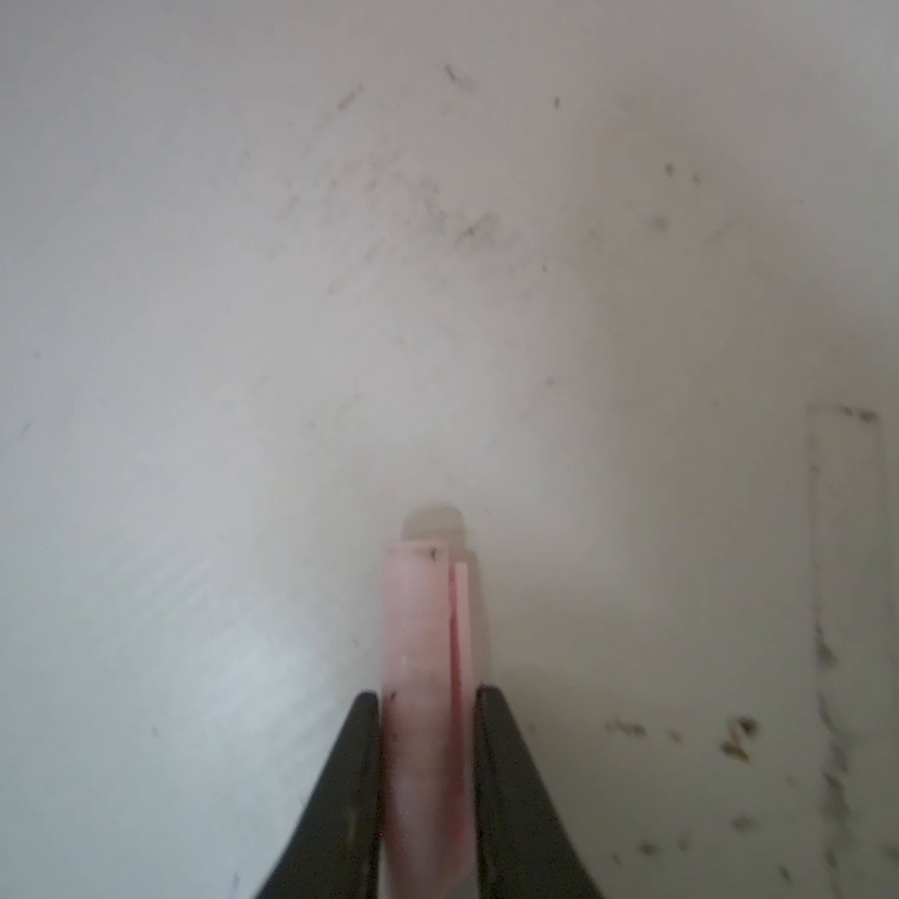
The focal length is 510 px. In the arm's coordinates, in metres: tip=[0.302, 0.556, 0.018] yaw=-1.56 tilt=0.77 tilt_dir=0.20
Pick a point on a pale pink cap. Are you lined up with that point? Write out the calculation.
Pale pink cap: pixel (417, 618)
Where the gripper would land if it went straight down: (420, 721)
Offset right in the picture: about 0.000 m
Offset up in the picture: about 0.017 m
Picture right, in the arm's axes = (cos(yaw), sin(yaw)) = (cos(-1.56), sin(-1.56)) = (0.011, -1.000)
Picture up, in the arm's axes = (-sin(yaw), cos(yaw)) = (1.000, 0.011)
Move = offset right * picture right + offset up * picture up = 0.000 * (0.011, -1.000) + 0.017 * (1.000, 0.011) = (0.017, 0.000) m
Goal = tip + move = (0.302, 0.556) + (0.017, 0.000) = (0.319, 0.556) m
Distance to move = sqrt(0.017^2 + 0.000^2) = 0.017 m
Lined up (within 0.02 m)? 0.017 < 0.02, so yes
